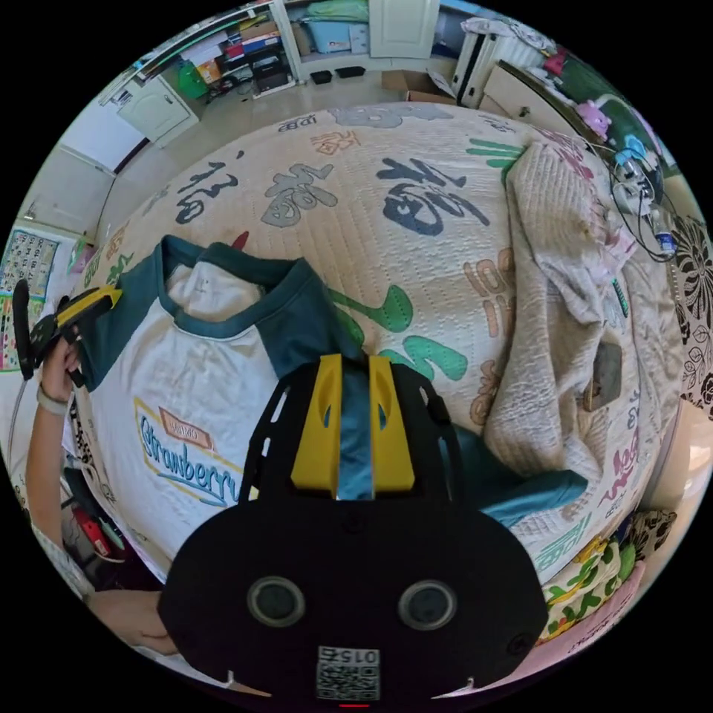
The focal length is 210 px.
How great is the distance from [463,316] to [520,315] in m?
0.04

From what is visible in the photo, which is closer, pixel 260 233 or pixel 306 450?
pixel 306 450

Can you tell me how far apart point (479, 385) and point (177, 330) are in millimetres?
272

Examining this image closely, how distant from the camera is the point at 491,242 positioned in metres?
0.14

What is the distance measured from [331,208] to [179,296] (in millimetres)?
164

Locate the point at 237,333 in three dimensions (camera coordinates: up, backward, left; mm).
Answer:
(21, -147, 92)

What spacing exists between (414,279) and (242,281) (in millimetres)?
138

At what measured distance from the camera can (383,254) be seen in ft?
0.48

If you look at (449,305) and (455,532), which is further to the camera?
(449,305)

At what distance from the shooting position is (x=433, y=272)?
0.14 meters

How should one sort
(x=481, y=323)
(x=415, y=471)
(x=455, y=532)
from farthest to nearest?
1. (x=481, y=323)
2. (x=415, y=471)
3. (x=455, y=532)

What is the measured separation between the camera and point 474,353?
0.483 feet

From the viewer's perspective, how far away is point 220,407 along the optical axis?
0.15m

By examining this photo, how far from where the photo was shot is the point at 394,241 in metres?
0.14

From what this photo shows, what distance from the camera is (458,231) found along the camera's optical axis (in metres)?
0.14

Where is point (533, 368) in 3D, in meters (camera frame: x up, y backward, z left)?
(-0.005, -0.110, -0.120)

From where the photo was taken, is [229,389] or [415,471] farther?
[229,389]

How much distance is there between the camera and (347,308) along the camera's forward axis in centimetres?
14.8

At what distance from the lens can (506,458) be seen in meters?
0.13

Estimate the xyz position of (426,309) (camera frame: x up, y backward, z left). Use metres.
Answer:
(0.037, -0.144, -0.051)

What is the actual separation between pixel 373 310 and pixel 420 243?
0.07m

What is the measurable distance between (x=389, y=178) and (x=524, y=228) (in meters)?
0.12

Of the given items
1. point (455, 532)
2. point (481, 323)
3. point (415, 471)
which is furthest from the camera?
point (481, 323)
